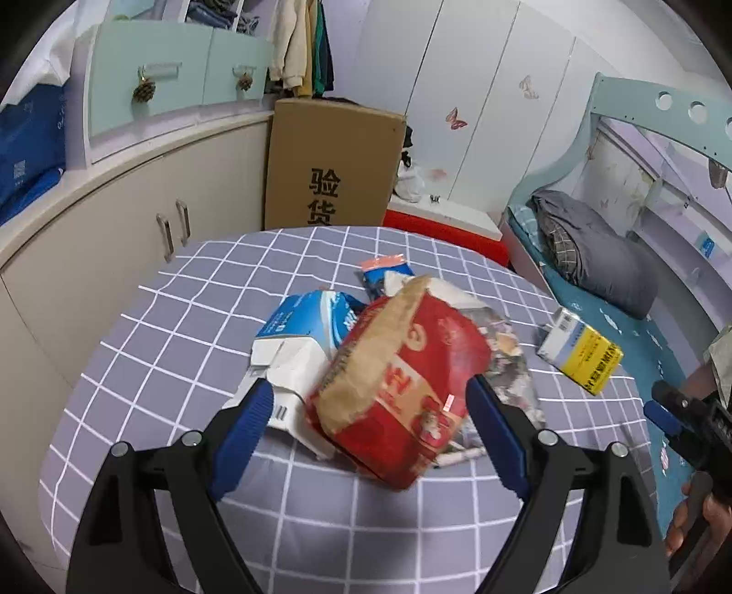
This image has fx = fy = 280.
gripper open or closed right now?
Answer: Open, jaws apart
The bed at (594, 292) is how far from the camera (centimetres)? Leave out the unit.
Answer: 108.0
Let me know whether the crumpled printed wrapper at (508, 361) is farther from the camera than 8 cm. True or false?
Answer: true
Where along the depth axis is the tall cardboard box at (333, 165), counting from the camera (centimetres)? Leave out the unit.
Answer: 84.2
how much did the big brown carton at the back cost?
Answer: Can't tell, a photo doesn't show what the carton cost.
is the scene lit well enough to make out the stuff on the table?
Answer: Yes, the room is bright and the tabletop items are easy to see.
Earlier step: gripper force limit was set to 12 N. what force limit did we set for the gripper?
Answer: 12 N
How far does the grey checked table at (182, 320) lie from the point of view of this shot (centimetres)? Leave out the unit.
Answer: 18.9
